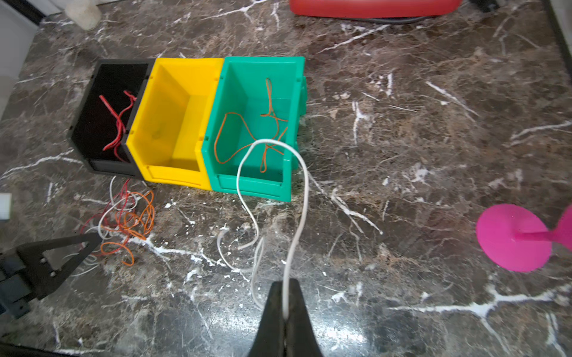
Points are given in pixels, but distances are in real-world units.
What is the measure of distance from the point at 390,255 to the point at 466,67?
0.963ft

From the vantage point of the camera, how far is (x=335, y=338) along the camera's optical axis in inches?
10.00

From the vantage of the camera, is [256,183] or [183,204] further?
[183,204]

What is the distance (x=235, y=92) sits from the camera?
31.5 cm

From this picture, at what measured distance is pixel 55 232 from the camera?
37.0 cm

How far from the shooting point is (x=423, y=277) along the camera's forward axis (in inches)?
9.94

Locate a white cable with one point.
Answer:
[267, 140]

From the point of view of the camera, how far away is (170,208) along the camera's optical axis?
34.0 cm

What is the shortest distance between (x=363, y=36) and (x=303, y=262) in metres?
0.37

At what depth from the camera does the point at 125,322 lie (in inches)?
12.08

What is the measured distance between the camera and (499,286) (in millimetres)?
237

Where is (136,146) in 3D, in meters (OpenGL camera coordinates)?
(-0.217, 0.042, -0.293)

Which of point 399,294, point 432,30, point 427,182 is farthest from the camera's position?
point 432,30

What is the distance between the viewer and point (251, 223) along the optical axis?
0.31 metres

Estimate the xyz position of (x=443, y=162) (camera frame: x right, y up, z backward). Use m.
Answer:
(0.222, 0.019, -0.281)

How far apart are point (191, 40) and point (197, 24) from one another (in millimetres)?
40

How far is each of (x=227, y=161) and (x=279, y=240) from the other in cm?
13.7

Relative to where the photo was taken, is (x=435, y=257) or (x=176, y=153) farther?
(x=176, y=153)
